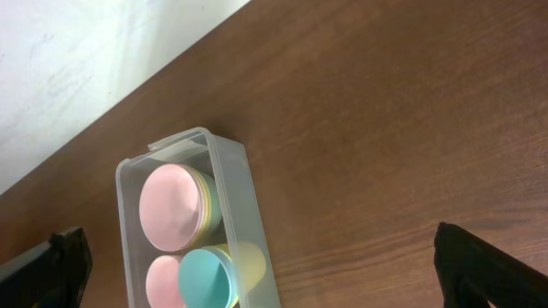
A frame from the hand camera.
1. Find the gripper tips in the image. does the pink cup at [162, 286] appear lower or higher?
lower
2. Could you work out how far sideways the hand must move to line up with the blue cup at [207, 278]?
5.6 cm left
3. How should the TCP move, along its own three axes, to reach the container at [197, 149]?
8.5 cm left; 17.5 cm down; 36.4 cm forward
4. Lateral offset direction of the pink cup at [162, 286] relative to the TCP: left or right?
left
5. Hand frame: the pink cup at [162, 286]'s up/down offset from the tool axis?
31.4 cm down
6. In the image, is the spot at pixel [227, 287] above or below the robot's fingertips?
below
